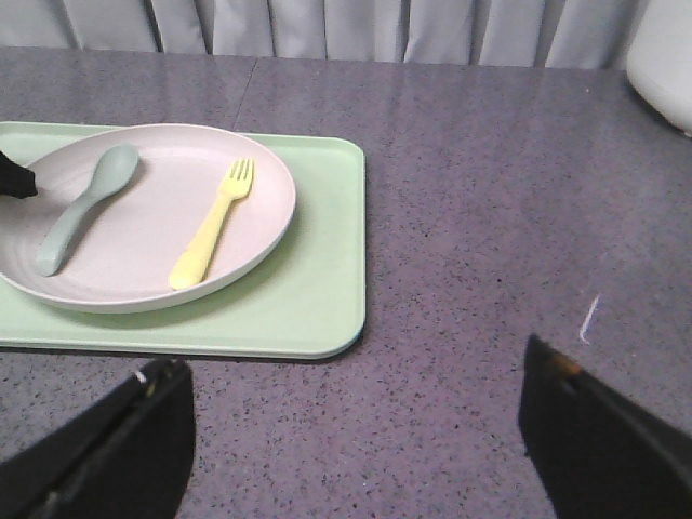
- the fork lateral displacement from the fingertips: Left 11.3 centimetres
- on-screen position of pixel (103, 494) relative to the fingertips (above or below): Below
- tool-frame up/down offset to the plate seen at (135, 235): Down 6.5 centimetres
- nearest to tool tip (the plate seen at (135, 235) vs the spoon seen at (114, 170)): The plate
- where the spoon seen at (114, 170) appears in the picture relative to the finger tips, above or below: Above
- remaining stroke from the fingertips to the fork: 25.1 centimetres
